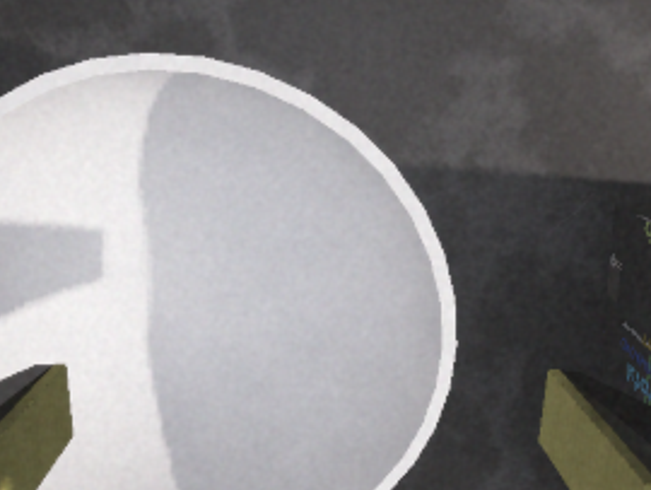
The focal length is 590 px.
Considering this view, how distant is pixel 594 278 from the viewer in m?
0.183

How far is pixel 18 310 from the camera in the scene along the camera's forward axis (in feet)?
0.524

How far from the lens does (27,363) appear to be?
0.530 ft

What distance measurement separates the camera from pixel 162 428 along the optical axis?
177 millimetres

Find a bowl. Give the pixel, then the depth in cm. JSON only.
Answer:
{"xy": [186, 302], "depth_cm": 18.3}

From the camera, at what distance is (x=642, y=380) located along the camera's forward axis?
16.4 cm

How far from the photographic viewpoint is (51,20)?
0.162 metres

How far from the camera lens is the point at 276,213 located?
0.173 m
